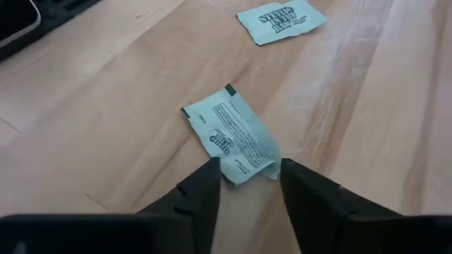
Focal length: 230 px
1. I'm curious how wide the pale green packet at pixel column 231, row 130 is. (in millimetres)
The true width of the pale green packet at pixel column 231, row 130 is 33 millimetres.
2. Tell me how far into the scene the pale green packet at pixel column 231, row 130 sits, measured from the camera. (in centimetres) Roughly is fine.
The depth of the pale green packet at pixel column 231, row 130 is 12 centimetres.
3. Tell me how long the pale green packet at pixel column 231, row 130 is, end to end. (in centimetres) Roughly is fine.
The maximum extent of the pale green packet at pixel column 231, row 130 is roughly 5 centimetres.
